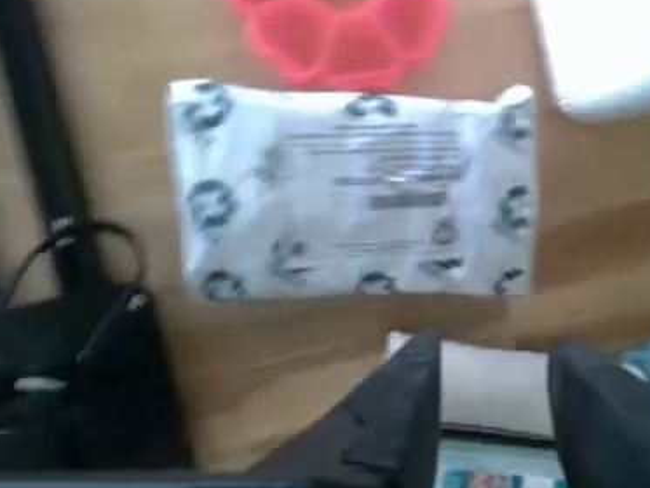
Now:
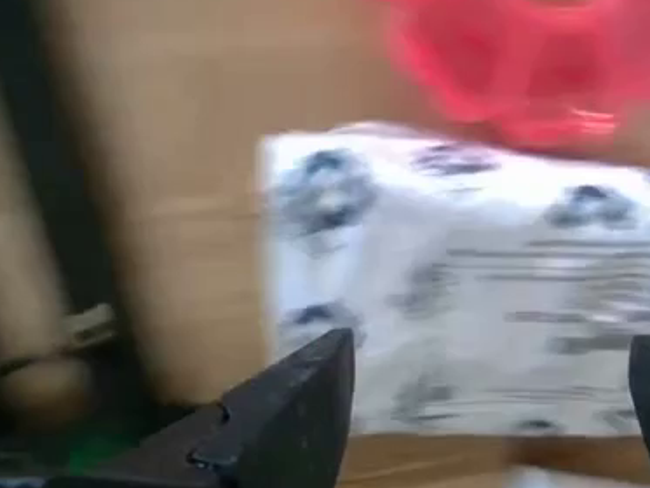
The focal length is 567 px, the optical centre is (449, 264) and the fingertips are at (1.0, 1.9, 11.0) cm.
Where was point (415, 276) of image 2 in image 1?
[265, 154]
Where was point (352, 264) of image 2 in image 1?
[224, 150]
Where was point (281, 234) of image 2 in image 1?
[178, 133]
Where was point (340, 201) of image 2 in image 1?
[211, 110]
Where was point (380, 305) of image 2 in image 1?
[245, 177]
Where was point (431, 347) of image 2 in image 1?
[283, 208]
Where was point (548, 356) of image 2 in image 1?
[365, 212]
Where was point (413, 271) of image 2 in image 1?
[264, 150]
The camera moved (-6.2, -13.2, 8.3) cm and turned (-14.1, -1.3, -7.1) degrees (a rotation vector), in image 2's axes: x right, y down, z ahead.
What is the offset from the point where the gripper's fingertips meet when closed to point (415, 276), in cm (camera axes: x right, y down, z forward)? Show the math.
Same point in image 1: (265, 154)
Lens distortion: small
Corrected for the turn = (265, 154) rotated by (14.1, 1.3, 7.1) degrees = (289, -24)
Parallax in y = -24 - 276 = -300 px
Pixels from centre = -24 - 264 = -288 px
Depth = (focal length * move down - pixels from centre * move ahead) / parallax = (567 * (-13.2) - (-288) * 8.3) / (-300) = (-7484.4 - (-2390.4)) / (-300) = -5094 / (-300) = 17.0 cm
Right of the camera = (x - centre x) * depth / focal length = (415 - 449) * 17.0 / 567 = -1.0 cm
Down from the camera = (y - centre y) * depth / focal length = (276 - 264) * 17.0 / 567 = 0.4 cm
Offset = (right, down, depth) - fingertips = (-1.0, 0.4, 17.0) - (1.0, 1.9, 11.0) = (-2.0, -1.5, 6.0) cm
Between the fingers? no
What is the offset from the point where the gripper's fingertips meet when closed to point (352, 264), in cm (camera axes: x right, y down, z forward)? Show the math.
Same point in image 1: (224, 150)
Lens distortion: small
Corrected for the turn = (224, 150) rotated by (14.1, 1.3, 7.1) degrees = (245, -34)
Parallax in y = -34 - 264 = -298 px
Pixels from centre = -34 - 264 = -298 px
Depth = (focal length * move down - pixels from centre * move ahead) / parallax = (567 * (-13.2) - (-298) * 8.3) / (-298) = (-7484.4 - (-2473.4)) / (-298) = -5011 / (-298) = 16.8 cm
Right of the camera = (x - centre x) * depth / focal length = (352 - 449) * 16.8 / 567 = -2.9 cm
Down from the camera = (y - centre y) * depth / focal length = (264 - 264) * 16.8 / 567 = 0.0 cm
Offset = (right, down, depth) - fingertips = (-2.9, 0.0, 16.8) - (1.0, 1.9, 11.0) = (-3.9, -1.9, 5.8) cm
Between the fingers? no
